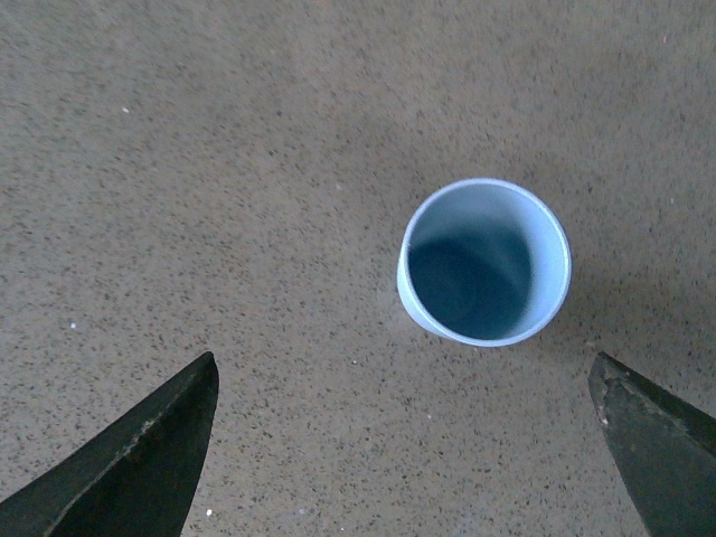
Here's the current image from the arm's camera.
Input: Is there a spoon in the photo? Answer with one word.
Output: No
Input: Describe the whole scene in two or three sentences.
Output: A light blue cup sits on a grey-brown speckled surface, seen from above with its open top facing the camera. Two dark gripper fingers reach in from the bottom left and bottom right corners. Nothing else is on the surface.
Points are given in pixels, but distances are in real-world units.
Input: Please give distance of the spot at (389, 100) from the spot at (462, 46).
Output: Around 7.5 cm
Input: Say the depth of the blue cup @ (483, 262).
Output: Around 29.2 cm
Input: The spot at (138, 161) is how far from the blue cup @ (483, 262)?
Output: Around 25.3 cm
Input: camera to the spot at (462, 46) distance pls
Output: Around 34.7 cm
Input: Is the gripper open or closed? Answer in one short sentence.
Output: The gripper is open.
